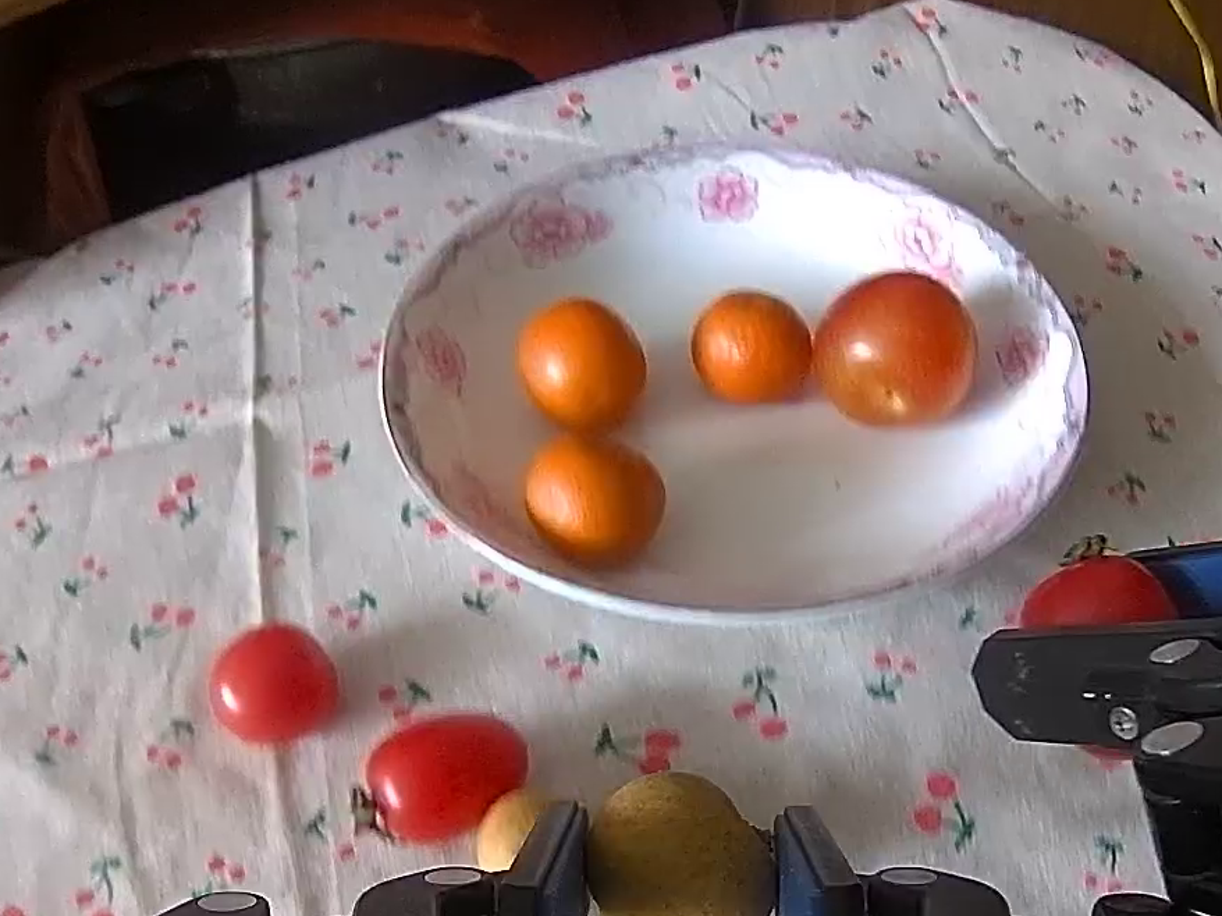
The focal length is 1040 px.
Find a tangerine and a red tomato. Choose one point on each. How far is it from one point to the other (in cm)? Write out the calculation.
Tangerine: at (578, 357), depth ~ 25.6 cm
Red tomato: at (276, 691), depth ~ 21.4 cm
Offset in the image plane ~ 10.2 cm
Depth offset = 25.6 - 21.4 = 4.2 cm
Distance = sqrt(offset in the image plane**2 + depth offset**2) = sqrt(10.2**2 + 4.2**2) = 11.0 cm
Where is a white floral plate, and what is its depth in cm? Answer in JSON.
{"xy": [795, 508], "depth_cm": 26.1}
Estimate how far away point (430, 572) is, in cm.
25.7
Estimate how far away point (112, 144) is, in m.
0.374
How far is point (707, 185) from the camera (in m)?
0.315
